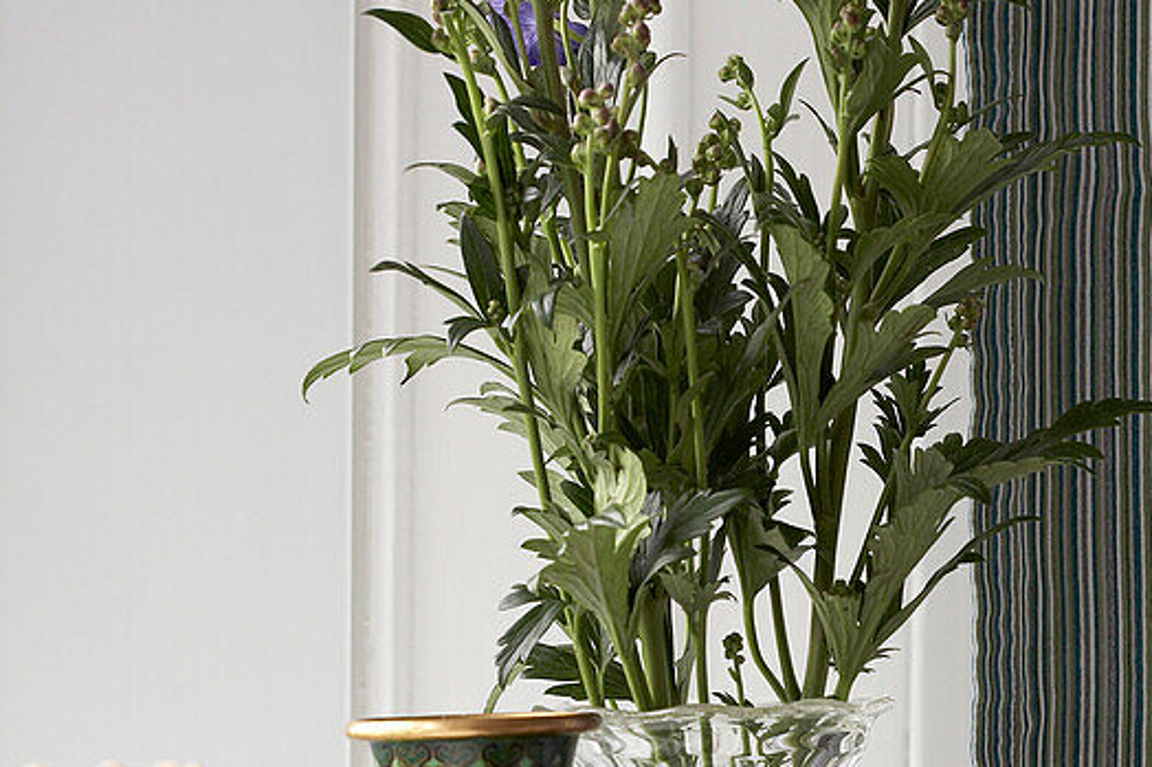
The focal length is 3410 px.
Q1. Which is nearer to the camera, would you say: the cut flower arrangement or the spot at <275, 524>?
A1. the cut flower arrangement

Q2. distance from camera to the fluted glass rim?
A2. 103.8 cm

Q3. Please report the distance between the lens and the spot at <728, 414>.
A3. 105.6 cm

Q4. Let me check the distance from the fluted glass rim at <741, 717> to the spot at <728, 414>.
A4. 9.5 cm

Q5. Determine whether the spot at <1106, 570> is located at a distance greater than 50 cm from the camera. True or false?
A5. true

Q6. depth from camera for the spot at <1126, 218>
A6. 116.5 cm

